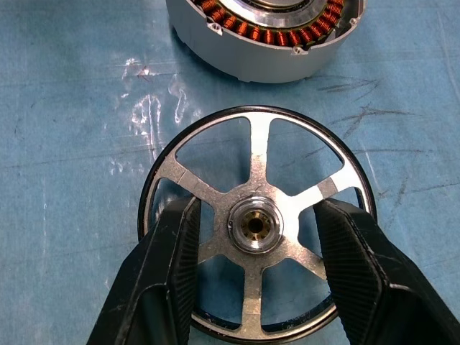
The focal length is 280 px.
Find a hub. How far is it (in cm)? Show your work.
Position in the image: (254, 219)
Edges: (255, 197), (255, 253)
Size in the image = 253 - 197 = 56 px
Physical size ≈ 1.9 cm
Depth = focal length · physical size / size in the image = 280 · 1.9 / 56 = 9.5 cm
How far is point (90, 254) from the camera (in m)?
0.107
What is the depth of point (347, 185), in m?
0.097
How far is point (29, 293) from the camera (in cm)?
10.0
